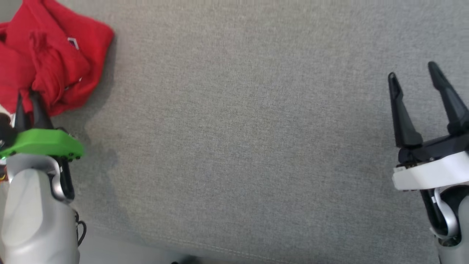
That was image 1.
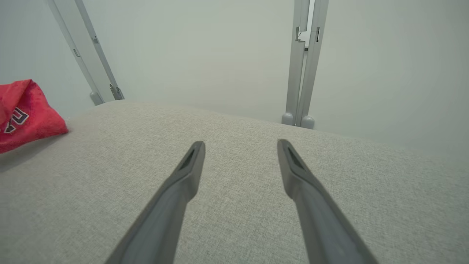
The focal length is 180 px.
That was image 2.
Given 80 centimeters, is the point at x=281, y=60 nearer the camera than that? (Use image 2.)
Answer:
yep
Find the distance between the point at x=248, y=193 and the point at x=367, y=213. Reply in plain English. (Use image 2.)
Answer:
Looks like 12.4 centimeters.
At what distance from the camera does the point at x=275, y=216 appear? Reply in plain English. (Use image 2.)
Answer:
I'd say 18.8 centimeters.
